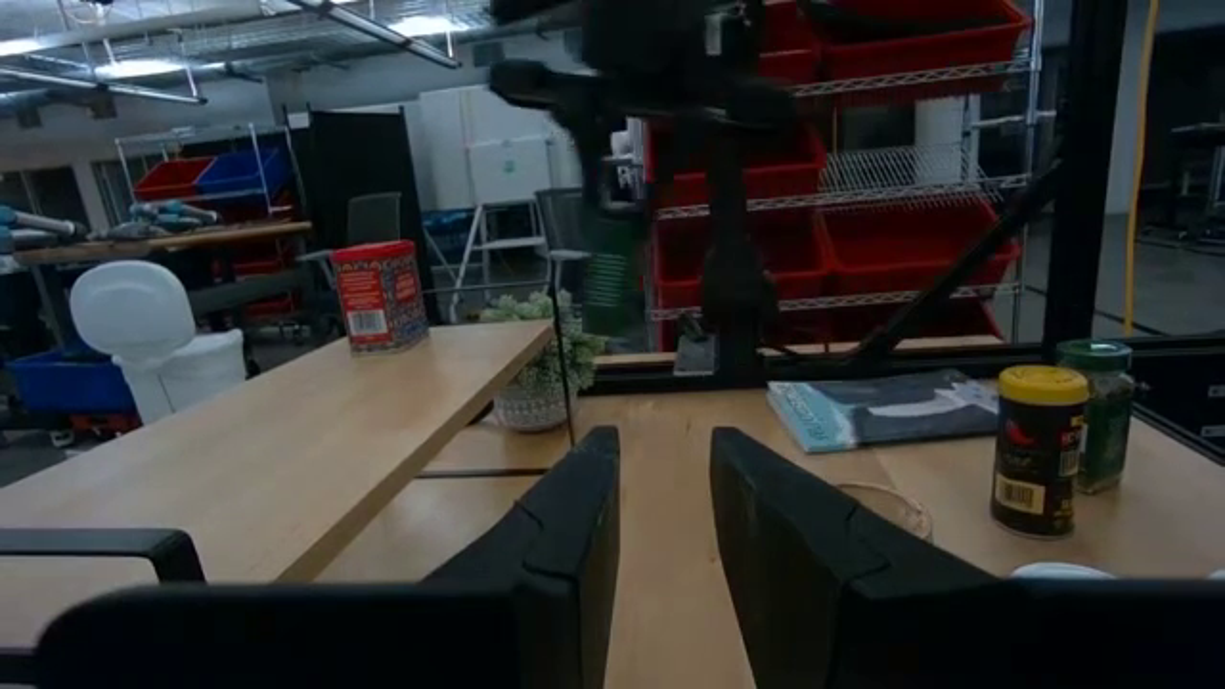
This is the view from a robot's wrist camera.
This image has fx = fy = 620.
the white lid at column 129, row 303 depth - 2.30 m
the white lid at column 129, row 303 measured width - 0.43 m
